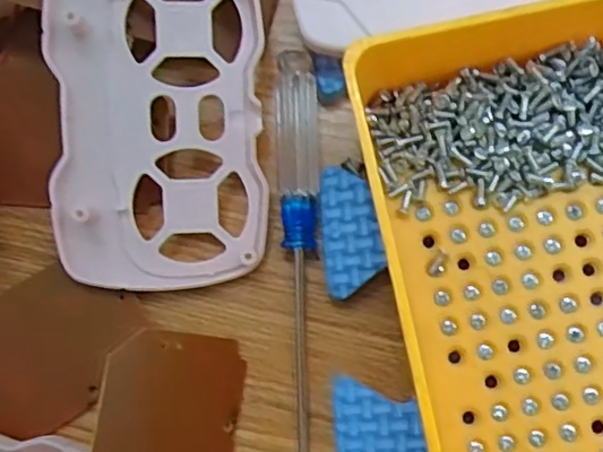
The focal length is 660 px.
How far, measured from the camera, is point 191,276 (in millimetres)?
177

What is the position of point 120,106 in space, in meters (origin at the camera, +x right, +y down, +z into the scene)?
(-0.047, -0.031, 0.172)

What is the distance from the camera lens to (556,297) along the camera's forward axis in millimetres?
154

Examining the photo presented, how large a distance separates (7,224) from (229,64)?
7.8 cm

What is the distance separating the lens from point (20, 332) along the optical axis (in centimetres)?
17.9

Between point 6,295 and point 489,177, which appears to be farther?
point 6,295

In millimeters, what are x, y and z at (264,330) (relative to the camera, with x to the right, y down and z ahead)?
(-10, 28, 177)

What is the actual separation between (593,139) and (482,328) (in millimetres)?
52

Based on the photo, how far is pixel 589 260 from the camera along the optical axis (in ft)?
0.506

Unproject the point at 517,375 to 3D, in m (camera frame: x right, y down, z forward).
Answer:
(0.050, 0.035, 0.152)

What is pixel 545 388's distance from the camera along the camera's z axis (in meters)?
0.151

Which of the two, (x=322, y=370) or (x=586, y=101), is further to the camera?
(x=322, y=370)

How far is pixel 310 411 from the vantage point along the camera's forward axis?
17.3 centimetres

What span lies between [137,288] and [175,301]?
0.011 m

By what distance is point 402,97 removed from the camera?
0.159 m

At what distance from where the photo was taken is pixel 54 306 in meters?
0.179

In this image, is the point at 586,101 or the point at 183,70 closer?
the point at 586,101

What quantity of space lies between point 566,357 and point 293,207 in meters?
0.075

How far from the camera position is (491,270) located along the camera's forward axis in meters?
0.156

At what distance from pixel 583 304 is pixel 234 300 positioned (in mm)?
88

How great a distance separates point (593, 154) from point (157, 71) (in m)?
0.111
